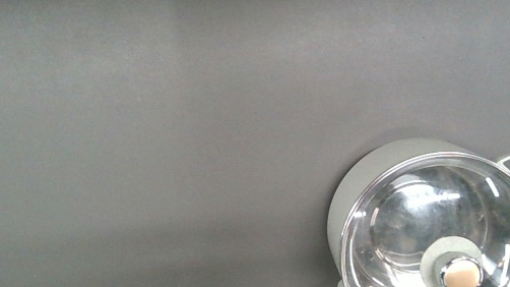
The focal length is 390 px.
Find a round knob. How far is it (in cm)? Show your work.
Position in the image: (458, 277)
Endpoints: (443, 277), (482, 277)
Apparent size = 482 - 443 = 39 px
Physical size: about 4.0 cm
Distance = focal length * physical size / apparent size = 390 * 4.0 / 39 = 40.0 cm
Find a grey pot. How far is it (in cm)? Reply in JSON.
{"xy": [433, 252], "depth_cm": 42.6}
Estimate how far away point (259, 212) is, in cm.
58.8
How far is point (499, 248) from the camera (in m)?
0.508
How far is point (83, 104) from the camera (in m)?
0.554
